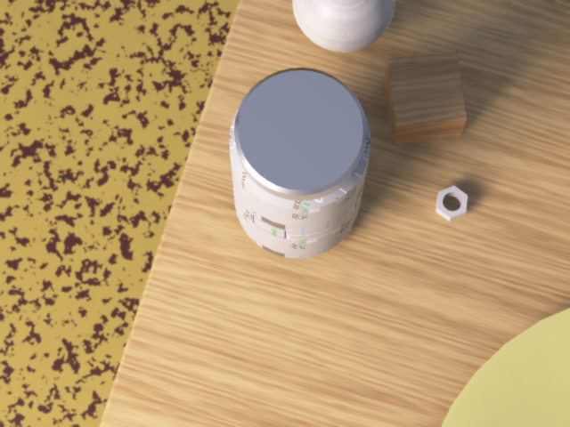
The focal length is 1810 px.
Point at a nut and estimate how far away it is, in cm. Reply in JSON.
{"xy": [453, 193], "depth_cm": 99.4}
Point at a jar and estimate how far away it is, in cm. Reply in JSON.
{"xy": [298, 162], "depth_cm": 85.9}
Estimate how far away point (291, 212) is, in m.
0.880
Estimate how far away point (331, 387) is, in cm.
97.6
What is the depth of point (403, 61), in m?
0.978
